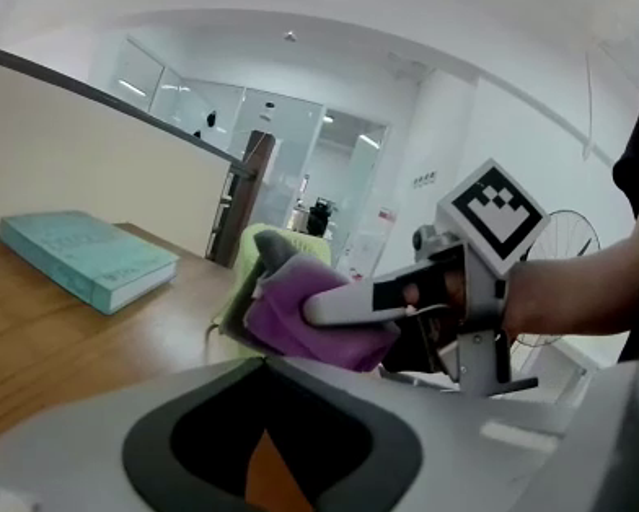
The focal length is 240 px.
Operator: What's the z-distance of the cloth at column 297, row 315 from the camera? Measure in metres.
Robot: 0.196
Operator: How far is the spot at column 95, row 170 from where the picture was taken? Measure in metres.
Robot: 0.338
Operator: is the camera less than 8 meters away from the spot at column 310, row 134
Robot: Yep.
Operator: how far the spot at column 310, row 134 from the cloth at column 297, row 315
Measure in metres.
Robot: 3.521
Operator: What's the camera depth reading for the spot at column 382, row 144? Measure in metres.
Robot: 3.074
Operator: What's the camera depth reading for the spot at column 331, row 284? Measure in metres.
Robot: 0.206
Operator: Would you say the spot at column 134, row 39 sits under 1 meter away from the camera?
Robot: Nope.
